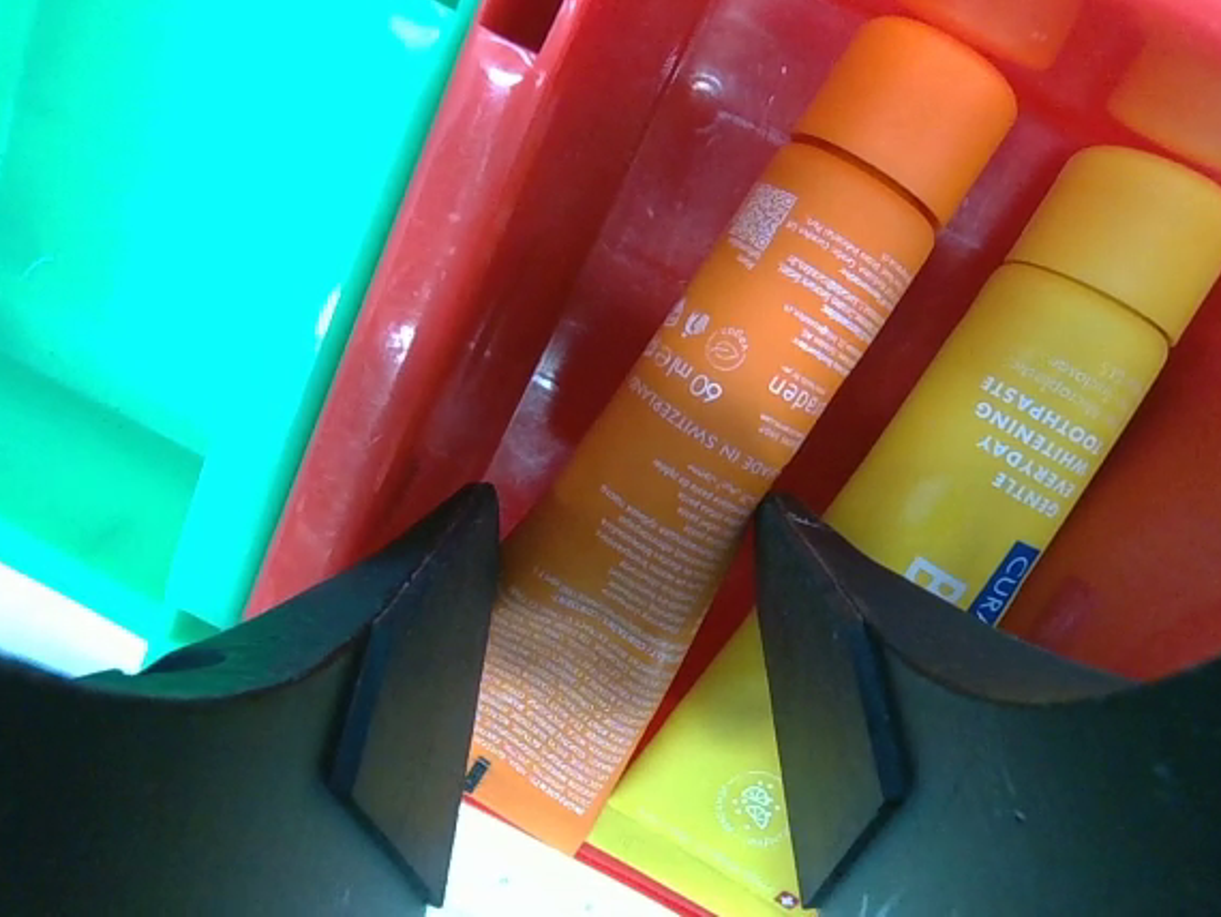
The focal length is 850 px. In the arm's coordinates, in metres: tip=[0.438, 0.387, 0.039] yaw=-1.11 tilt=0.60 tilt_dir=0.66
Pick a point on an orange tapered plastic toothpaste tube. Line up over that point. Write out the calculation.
Orange tapered plastic toothpaste tube: pixel (613, 564)
Where the gripper would land: (623, 505)
Offset right in the picture ≈ 0.001 m
Offset up in the picture ≈ -0.002 m
Picture right, in the arm's axes = (cos(yaw), sin(yaw)) = (cos(-1.11), sin(-1.11)) = (0.445, -0.896)
Picture up, in the arm's axes = (-sin(yaw), cos(yaw)) = (0.896, 0.445)
Move = offset right · picture right + offset up · picture up = 0.001 · (0.445, -0.896) + (-0.002) · (0.896, 0.445) = (-0.001, -0.002) m
Goal = tip + move = (0.438, 0.387) + (-0.001, -0.002) = (0.437, 0.385) m
Distance to move = √((-0.001)² + (-0.002)²) = 0.002 m
Lined up to begin with (within 0.02 m)? 0.002 < 0.02, so yes
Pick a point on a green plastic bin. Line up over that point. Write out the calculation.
Green plastic bin: pixel (204, 71)
Where the gripper would land: (623, 505)
Offset right in the picture ≈ -0.087 m
Offset up in the picture ≈ 0.075 m
Picture right, in the arm's axes = (cos(yaw), sin(yaw)) = (cos(-1.11), sin(-1.11)) = (0.445, -0.896)
Picture up, in the arm's axes = (-sin(yaw), cos(yaw)) = (0.896, 0.445)
Move = offset right · picture right + offset up · picture up = -0.087 · (0.445, -0.896) + 0.075 · (0.896, 0.445) = (0.028, 0.111) m
Goal = tip + move = (0.438, 0.387) + (0.028, 0.111) = (0.466, 0.498) m
Distance to move = √(0.028² + 0.111²) = 0.114 m
Lined up to begin with (within 0.02 m)? 0.114 ≥ 0.02, so no
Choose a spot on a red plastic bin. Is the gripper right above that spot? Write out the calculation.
Red plastic bin: pixel (1217, 553)
Where the gripper would land: (623, 505)
Offset right in the picture ≈ 0.091 m
Offset up in the picture ≈ 0.004 m
Picture right, in the arm's axes = (cos(yaw), sin(yaw)) = (cos(-1.11), sin(-1.11)) = (0.445, -0.896)
Picture up, in the arm's axes = (-sin(yaw), cos(yaw)) = (0.896, 0.445)
Move = offset right · picture right + offset up · picture up = 0.091 · (0.445, -0.896) + 0.004 · (0.896, 0.445) = (0.044, -0.080) m
Goal = tip + move = (0.438, 0.387) + (0.044, -0.080) = (0.482, 0.307) m
Distance to move = √(0.044² + (-0.080)²) = 0.091 m
Lined up (within 0.02 m)? 0.091 ≥ 0.02, so no
